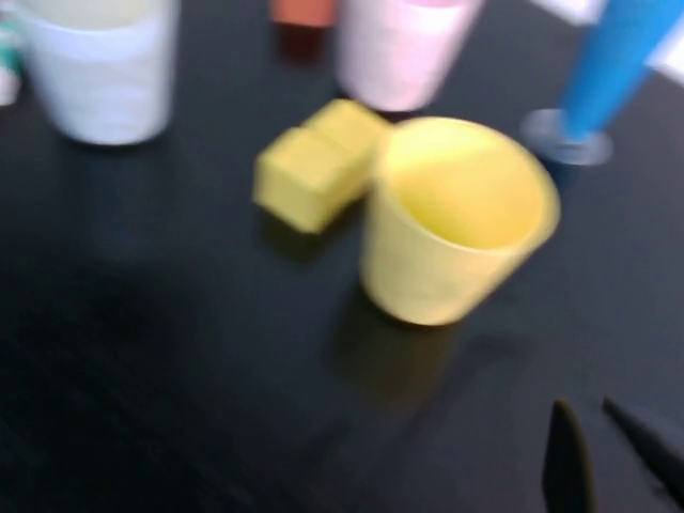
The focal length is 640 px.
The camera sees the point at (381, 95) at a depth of 0.46 metres.
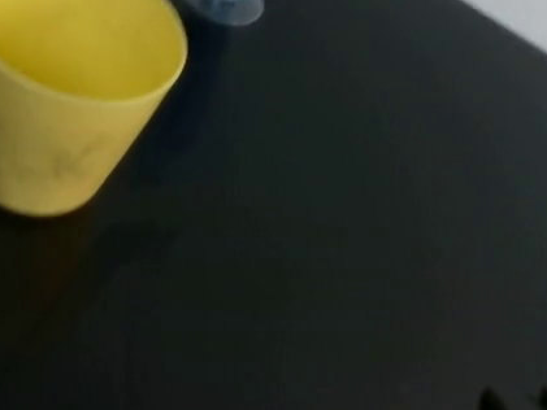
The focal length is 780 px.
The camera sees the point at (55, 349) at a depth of 0.31 metres.
